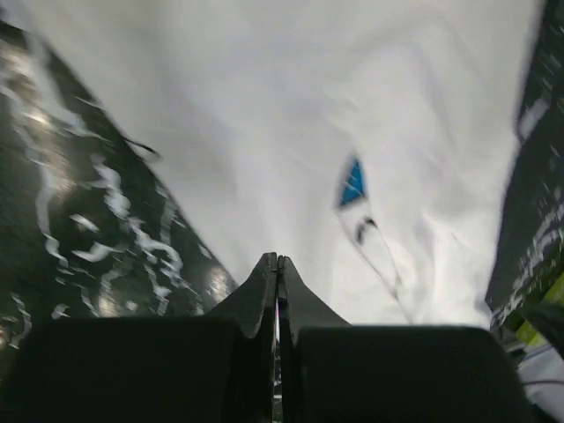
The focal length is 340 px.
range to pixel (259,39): 16 centimeters.
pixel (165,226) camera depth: 20 centimeters.
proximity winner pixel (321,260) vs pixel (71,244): Pixel (71,244).
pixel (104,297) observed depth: 21 centimeters.
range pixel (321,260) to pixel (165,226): 11 centimeters.
